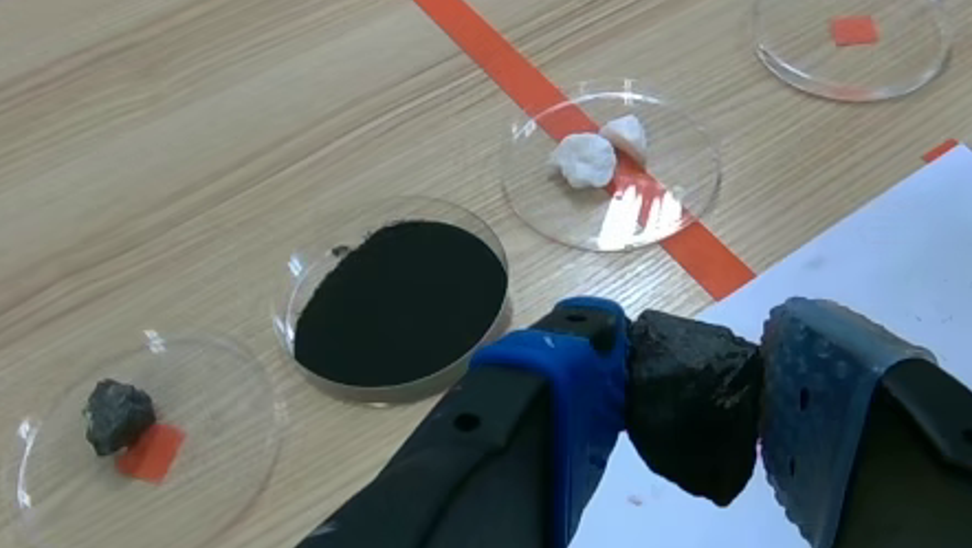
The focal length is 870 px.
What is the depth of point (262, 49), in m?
0.417
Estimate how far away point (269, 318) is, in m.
0.329
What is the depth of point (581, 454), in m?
0.128
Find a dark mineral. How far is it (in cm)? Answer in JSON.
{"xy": [693, 375], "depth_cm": 14.4}
